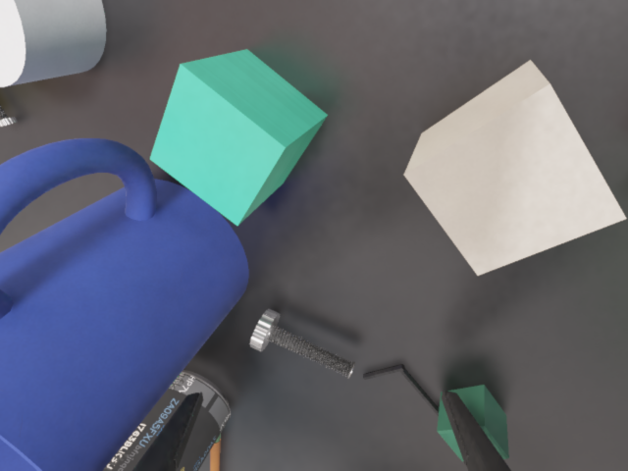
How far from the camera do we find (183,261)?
0.449 feet

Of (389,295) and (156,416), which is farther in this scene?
(156,416)

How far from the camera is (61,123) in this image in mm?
165

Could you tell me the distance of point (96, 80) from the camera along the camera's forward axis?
5.74 inches

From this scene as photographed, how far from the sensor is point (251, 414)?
24.4cm

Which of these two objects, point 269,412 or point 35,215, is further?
point 269,412

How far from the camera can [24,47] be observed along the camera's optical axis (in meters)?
0.112

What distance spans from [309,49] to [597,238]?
0.343 ft

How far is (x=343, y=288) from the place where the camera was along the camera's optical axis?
156 mm

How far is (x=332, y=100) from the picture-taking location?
115mm

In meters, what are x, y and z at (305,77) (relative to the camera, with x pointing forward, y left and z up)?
(0.115, 0.002, 0.049)

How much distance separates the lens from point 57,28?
0.117m

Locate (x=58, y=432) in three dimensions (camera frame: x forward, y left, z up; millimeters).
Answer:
(96, 64, -49)

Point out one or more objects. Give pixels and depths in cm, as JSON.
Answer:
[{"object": "bolt", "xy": [294, 343], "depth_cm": 16.9}, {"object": "pen", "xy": [215, 455], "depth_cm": 28.6}, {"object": "hex key", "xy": [408, 378], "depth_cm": 16.6}, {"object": "mug", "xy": [67, 311], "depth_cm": 10.6}, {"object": "cube", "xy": [483, 413], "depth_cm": 14.3}]

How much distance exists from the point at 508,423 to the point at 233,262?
0.144m

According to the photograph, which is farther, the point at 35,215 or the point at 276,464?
the point at 276,464

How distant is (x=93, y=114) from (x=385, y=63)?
12.1 centimetres
